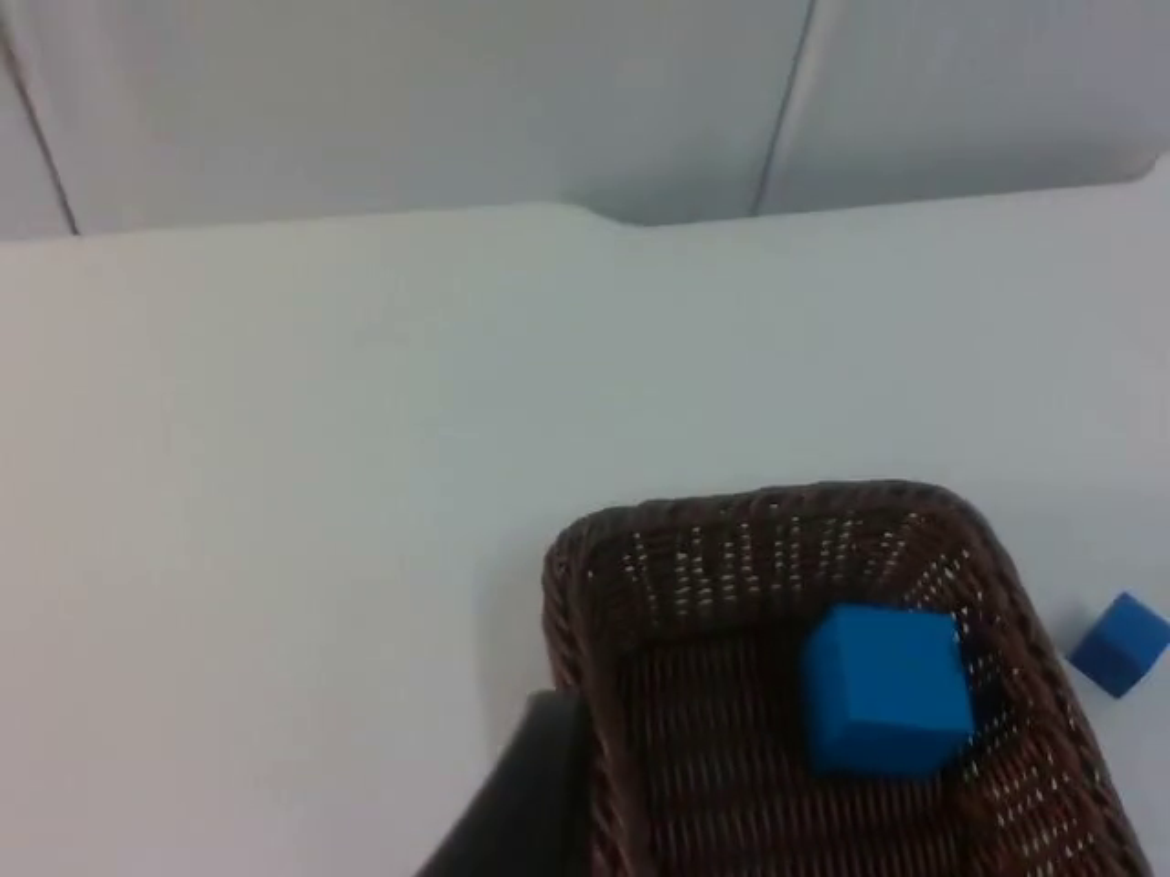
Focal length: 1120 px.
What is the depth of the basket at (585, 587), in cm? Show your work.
Physical size ~ 20.1 cm
Edge pixels: (556, 678), (1066, 678)
Apparent size = 1066 - 556 = 510 px
Depth = focal length * physical size / apparent size = 1120 * 20.1 / 510 = 44.1 cm
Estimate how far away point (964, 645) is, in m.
0.48
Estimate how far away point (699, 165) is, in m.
0.69
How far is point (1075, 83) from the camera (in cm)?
70.5
